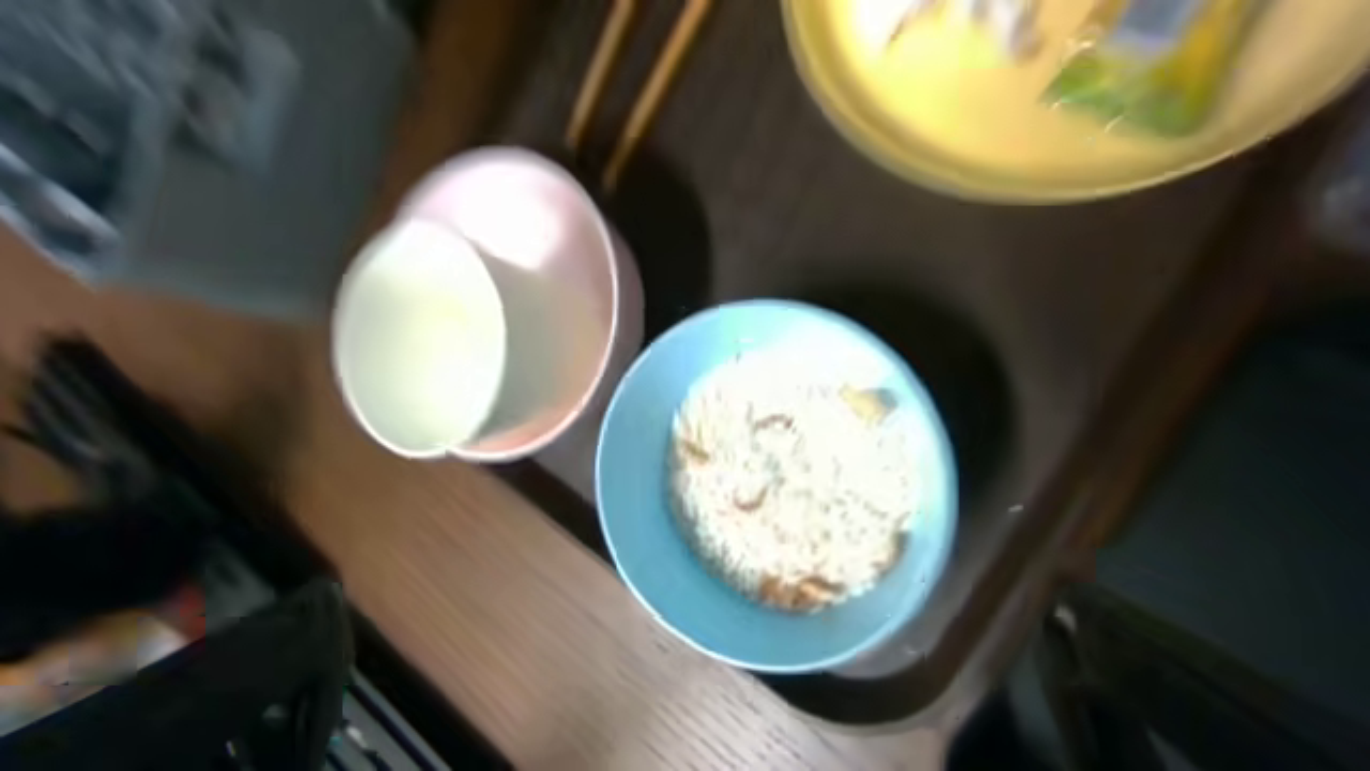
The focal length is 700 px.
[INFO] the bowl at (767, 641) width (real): 4.7 inches
